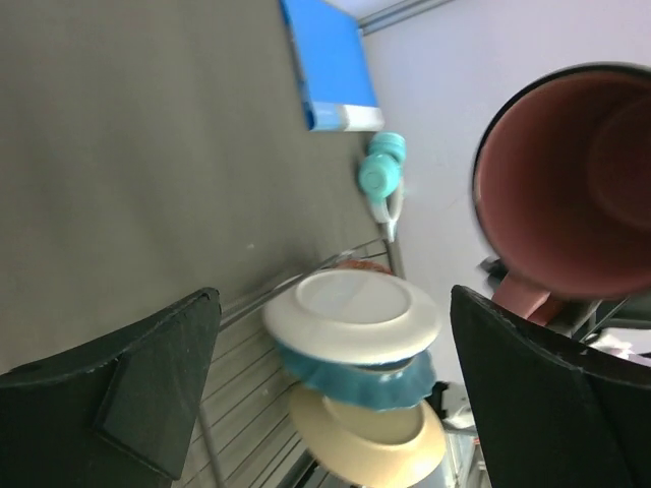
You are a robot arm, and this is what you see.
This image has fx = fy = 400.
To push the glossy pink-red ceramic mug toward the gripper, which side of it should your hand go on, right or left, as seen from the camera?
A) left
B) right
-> B)
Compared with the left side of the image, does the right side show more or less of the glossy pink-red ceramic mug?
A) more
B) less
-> A)
